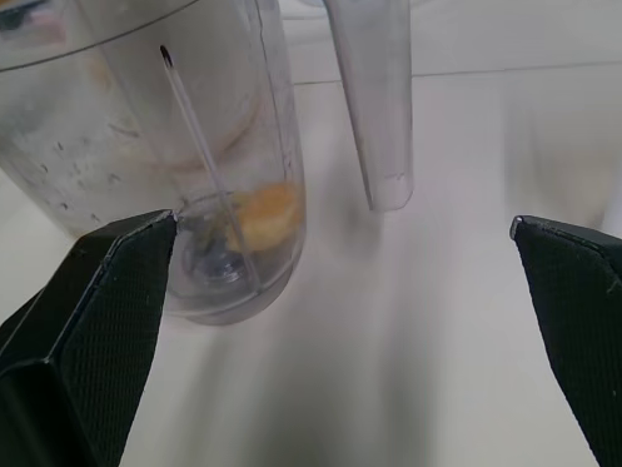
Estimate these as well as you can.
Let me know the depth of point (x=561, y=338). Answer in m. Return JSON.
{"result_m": 0.09}

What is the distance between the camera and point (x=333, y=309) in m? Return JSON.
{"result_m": 0.24}

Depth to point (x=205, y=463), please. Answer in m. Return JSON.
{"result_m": 0.20}

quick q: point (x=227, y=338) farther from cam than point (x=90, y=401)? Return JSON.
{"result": true}

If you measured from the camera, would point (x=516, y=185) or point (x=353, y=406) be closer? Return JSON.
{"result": "point (x=353, y=406)"}

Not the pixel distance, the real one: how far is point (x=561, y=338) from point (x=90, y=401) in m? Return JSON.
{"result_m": 0.08}

